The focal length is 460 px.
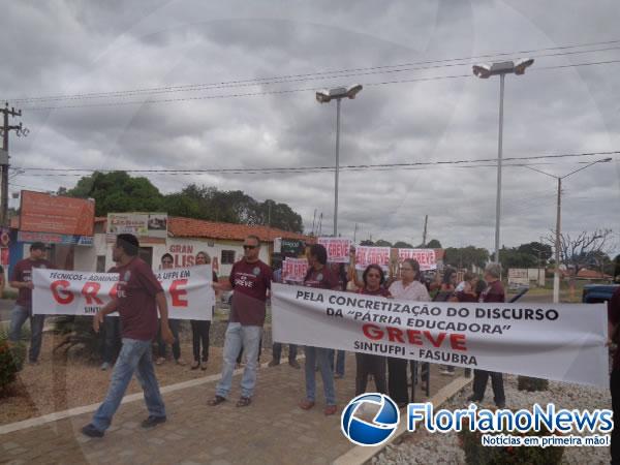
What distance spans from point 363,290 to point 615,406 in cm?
250

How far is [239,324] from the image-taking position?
5.08 m

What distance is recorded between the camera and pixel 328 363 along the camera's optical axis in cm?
501

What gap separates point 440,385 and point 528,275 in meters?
50.7

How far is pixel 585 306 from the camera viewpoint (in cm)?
389

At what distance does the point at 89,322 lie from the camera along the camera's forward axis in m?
6.80

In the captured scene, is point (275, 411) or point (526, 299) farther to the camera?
point (526, 299)

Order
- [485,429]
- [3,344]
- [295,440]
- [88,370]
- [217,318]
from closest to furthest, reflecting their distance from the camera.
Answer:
[485,429]
[295,440]
[3,344]
[88,370]
[217,318]

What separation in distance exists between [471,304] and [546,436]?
147 cm

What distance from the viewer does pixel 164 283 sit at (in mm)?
6609

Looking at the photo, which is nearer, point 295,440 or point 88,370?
point 295,440

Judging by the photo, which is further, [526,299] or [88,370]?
[526,299]

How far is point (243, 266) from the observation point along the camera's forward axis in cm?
519

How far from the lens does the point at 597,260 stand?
40.3 meters

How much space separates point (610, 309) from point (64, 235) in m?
28.4

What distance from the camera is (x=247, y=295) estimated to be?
508cm

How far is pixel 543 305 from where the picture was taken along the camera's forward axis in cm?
413

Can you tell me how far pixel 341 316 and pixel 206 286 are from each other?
87.9 inches

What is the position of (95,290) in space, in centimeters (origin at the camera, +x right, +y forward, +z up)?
(-314, 678, -85)

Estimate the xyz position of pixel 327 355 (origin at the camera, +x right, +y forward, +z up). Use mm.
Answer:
(185, 5027, -1340)

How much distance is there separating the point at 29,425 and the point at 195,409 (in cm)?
150

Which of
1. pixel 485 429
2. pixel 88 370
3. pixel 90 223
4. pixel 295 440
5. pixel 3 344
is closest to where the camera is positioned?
pixel 485 429

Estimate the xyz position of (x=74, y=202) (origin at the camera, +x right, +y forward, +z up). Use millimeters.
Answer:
(-14384, 28344, 1865)
